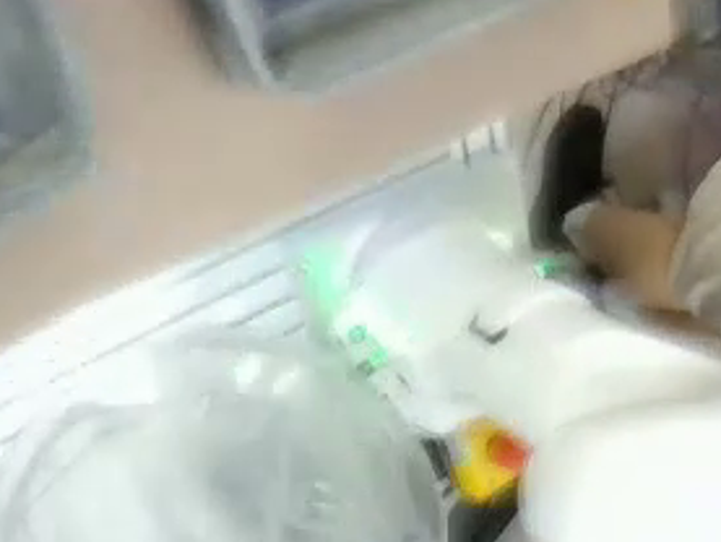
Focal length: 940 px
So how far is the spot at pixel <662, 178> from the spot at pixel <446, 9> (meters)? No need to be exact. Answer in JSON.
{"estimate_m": 1.69}
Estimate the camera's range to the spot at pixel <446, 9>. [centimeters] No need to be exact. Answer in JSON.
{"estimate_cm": 53}
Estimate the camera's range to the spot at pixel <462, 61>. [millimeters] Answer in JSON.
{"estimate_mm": 618}
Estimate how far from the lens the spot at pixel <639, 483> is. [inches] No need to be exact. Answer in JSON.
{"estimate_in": 20}
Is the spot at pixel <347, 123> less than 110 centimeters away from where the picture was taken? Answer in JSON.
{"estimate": true}
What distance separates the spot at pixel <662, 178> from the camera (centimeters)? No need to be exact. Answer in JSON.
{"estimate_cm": 209}
